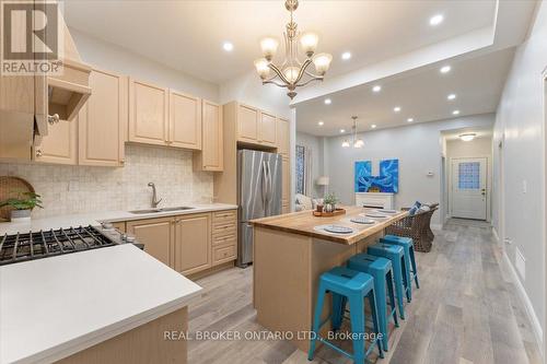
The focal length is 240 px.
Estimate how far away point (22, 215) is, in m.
2.111
